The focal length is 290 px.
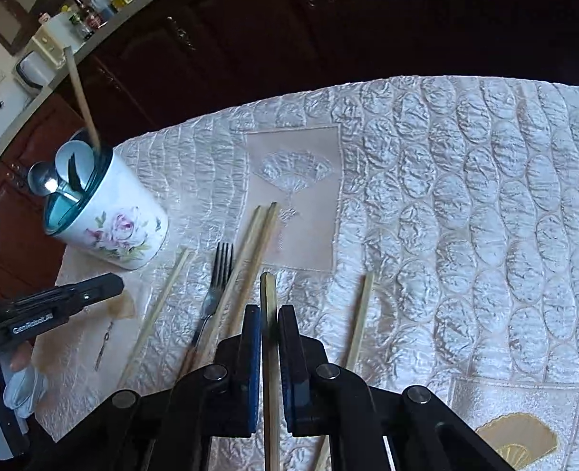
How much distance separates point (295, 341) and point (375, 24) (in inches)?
31.15

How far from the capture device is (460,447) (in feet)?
0.158

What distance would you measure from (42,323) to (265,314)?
5.95 inches

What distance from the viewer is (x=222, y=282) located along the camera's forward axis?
248mm

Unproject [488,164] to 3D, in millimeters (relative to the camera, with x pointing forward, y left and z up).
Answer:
(185, -155, 54)

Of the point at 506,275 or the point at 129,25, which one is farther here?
the point at 129,25

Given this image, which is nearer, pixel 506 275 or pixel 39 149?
pixel 506 275

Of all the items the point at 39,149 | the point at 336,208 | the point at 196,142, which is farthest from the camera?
the point at 39,149

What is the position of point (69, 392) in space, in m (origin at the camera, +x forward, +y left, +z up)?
(0.240, 0.260, -0.190)

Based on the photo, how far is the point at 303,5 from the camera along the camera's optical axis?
0.586 metres

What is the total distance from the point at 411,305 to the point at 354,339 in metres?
0.044

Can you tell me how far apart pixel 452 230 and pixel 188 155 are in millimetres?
285

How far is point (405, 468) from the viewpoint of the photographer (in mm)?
48

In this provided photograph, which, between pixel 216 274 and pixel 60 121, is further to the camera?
pixel 60 121

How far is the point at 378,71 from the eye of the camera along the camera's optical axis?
0.717m

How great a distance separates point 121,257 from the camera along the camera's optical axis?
0.283m

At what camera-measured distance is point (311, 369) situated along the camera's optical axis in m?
0.083

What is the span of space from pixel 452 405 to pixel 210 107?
107.0 cm

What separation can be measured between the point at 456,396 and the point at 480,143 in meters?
0.180

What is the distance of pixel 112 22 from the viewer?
626mm

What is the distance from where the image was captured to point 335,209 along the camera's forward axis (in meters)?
0.237

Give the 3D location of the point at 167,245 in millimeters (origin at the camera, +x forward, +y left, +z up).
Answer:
(305, 134, -11)

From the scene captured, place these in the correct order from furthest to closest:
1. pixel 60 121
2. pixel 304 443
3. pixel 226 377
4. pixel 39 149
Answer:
pixel 60 121 > pixel 39 149 > pixel 304 443 > pixel 226 377
